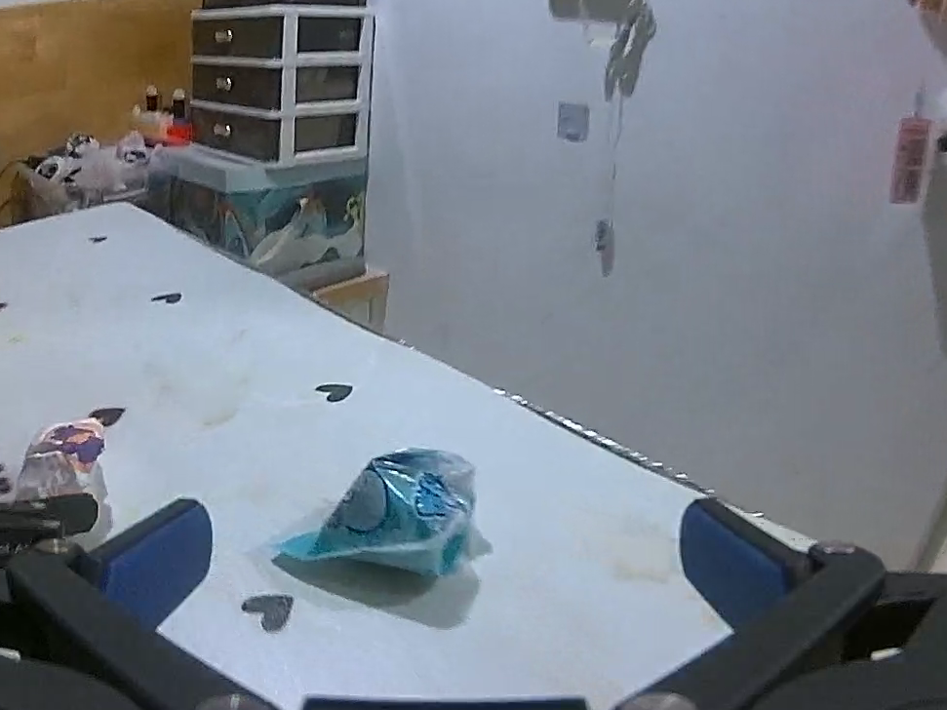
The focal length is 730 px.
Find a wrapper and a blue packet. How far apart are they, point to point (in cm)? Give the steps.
Wrapper: at (66, 458), depth ≈ 35.0 cm
Blue packet: at (398, 512), depth ≈ 34.1 cm
Offset across the image ≈ 18.4 cm
Depth offset = 35.0 - 34.1 = 0.9 cm
Distance = sqrt(offset across the image^2 + depth offset^2) = sqrt(18.4^2 + 0.9^2) = 18.4 cm
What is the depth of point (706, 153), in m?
0.91
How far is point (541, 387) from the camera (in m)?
1.23
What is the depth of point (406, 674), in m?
0.30
